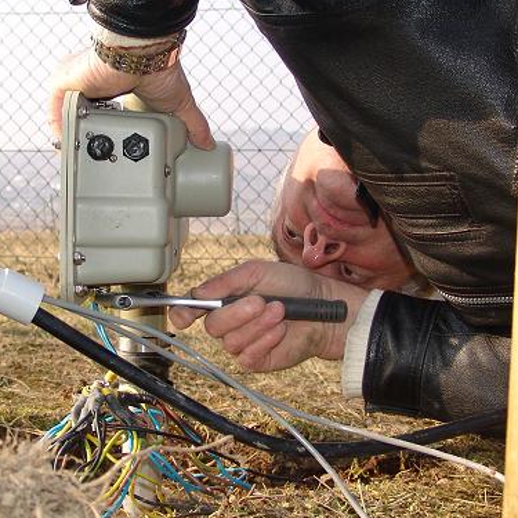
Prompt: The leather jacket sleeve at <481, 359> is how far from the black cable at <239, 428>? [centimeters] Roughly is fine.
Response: about 26cm

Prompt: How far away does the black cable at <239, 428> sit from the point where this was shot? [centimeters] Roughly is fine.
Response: about 111cm

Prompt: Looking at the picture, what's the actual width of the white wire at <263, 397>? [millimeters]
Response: about 3mm

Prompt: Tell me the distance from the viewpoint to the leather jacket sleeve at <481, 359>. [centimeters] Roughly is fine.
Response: about 125cm

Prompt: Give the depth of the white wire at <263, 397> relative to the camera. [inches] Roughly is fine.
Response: about 44in

